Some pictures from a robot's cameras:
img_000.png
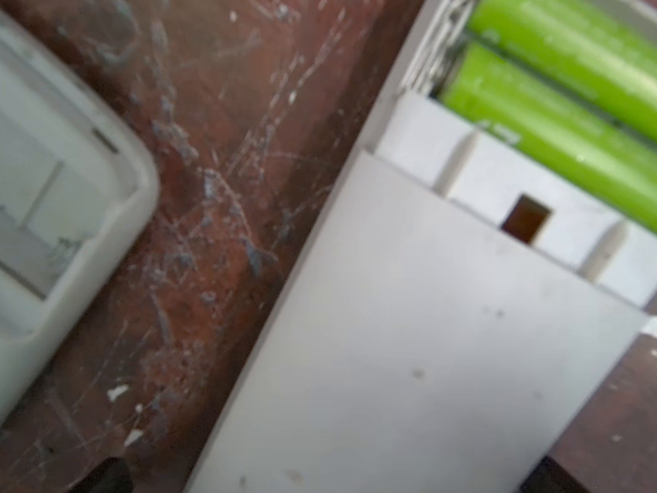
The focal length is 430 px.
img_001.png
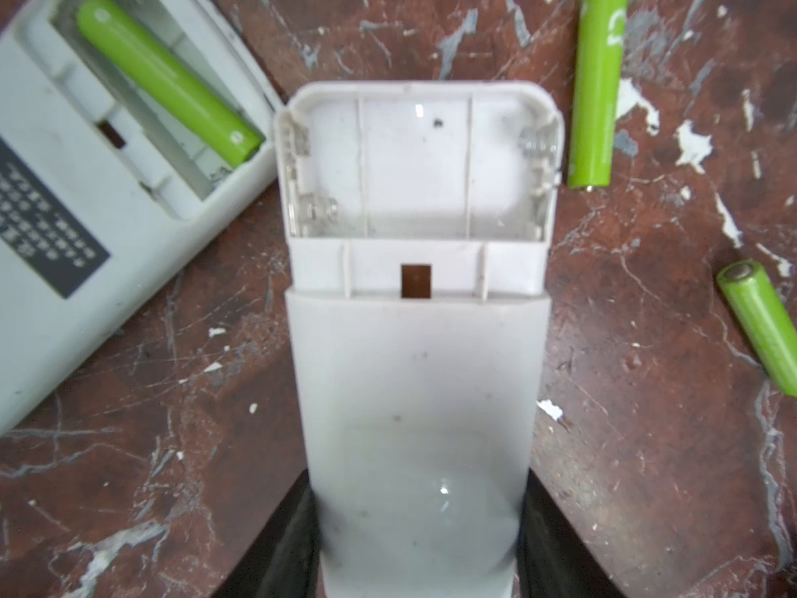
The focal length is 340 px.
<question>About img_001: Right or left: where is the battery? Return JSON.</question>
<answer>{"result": "right"}</answer>
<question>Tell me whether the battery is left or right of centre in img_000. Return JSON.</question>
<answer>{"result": "right"}</answer>
